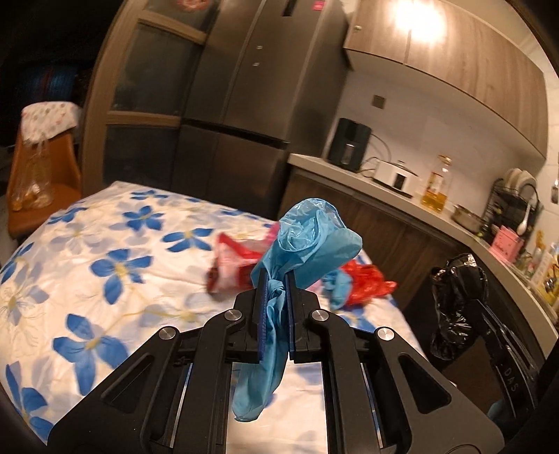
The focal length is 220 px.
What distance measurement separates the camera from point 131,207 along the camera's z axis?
1.272 feet

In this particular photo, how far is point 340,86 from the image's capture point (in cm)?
117.3

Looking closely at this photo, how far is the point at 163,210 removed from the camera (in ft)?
1.401

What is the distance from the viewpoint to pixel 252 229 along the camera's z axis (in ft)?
1.551

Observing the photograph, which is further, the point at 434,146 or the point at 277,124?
the point at 434,146

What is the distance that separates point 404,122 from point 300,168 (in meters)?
0.876

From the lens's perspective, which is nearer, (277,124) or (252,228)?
(252,228)

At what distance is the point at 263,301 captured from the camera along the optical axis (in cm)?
8.8

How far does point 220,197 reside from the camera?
3.533ft

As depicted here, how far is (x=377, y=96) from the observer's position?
117.3 cm

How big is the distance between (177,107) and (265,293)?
1436 millimetres

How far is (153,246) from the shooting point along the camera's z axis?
0.308 metres

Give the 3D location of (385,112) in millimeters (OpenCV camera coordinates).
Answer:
(740, -753, 1181)

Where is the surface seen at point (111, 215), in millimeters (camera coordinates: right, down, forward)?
(-329, -14, 331)

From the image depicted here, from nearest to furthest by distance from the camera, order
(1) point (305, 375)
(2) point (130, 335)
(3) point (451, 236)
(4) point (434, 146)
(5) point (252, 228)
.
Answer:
(2) point (130, 335) → (1) point (305, 375) → (5) point (252, 228) → (3) point (451, 236) → (4) point (434, 146)

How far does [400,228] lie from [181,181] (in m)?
1.216

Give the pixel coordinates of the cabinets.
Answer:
[423,24]

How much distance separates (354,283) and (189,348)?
13.38 inches

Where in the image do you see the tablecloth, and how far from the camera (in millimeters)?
(105, 265), 222 millimeters
